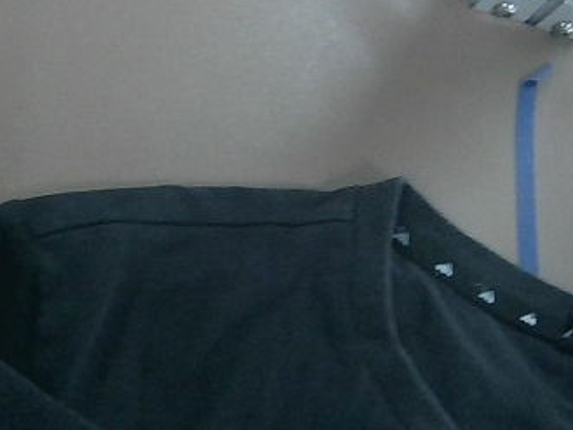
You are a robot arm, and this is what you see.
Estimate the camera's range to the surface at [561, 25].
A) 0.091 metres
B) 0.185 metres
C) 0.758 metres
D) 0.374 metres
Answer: D) 0.374 metres
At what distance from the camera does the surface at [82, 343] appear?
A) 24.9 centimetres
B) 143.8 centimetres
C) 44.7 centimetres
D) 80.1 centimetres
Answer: A) 24.9 centimetres
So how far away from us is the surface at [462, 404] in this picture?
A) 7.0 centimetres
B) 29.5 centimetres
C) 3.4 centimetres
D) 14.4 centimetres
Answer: B) 29.5 centimetres
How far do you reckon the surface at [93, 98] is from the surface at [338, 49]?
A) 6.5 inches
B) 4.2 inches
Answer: B) 4.2 inches
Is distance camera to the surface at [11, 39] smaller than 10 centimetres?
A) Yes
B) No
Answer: B) No
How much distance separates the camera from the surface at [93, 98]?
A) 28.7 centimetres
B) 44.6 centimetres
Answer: A) 28.7 centimetres
